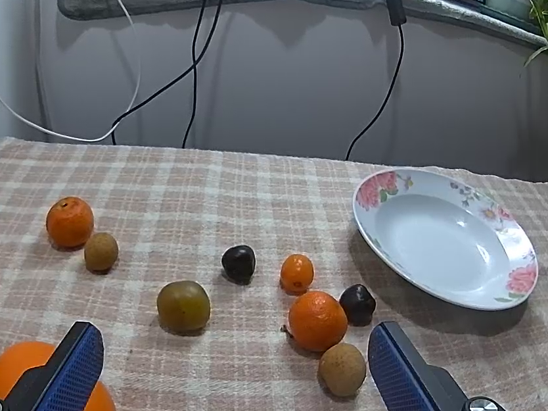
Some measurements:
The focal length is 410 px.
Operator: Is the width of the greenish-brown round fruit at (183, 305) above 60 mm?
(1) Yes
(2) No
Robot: 2
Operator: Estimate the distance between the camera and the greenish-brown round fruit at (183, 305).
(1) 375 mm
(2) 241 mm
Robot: 2
